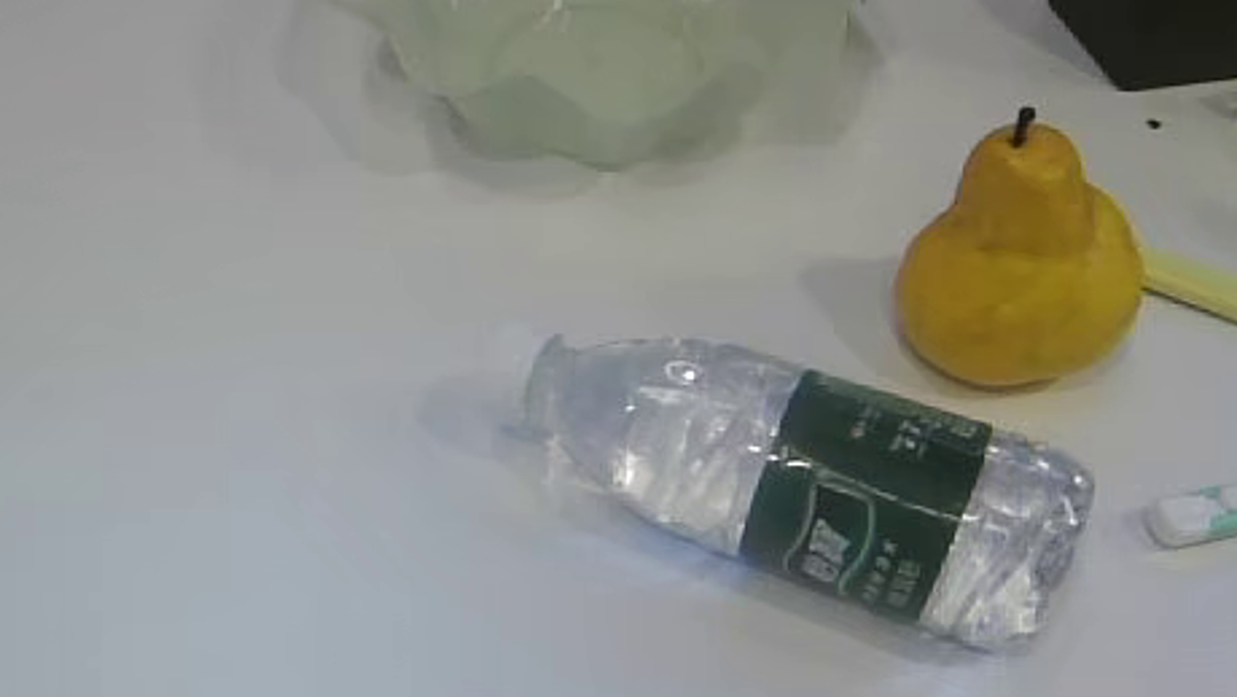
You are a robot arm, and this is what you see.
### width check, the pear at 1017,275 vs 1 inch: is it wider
yes

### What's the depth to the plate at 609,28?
23.5 inches

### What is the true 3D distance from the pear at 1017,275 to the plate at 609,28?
9.9 inches

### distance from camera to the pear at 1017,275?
16.5 inches

